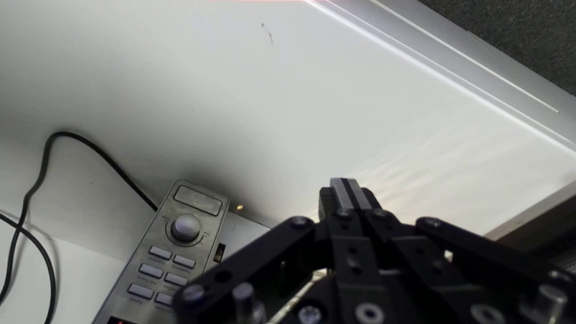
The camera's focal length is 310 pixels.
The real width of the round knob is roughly 31 mm.
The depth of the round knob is 354 mm.
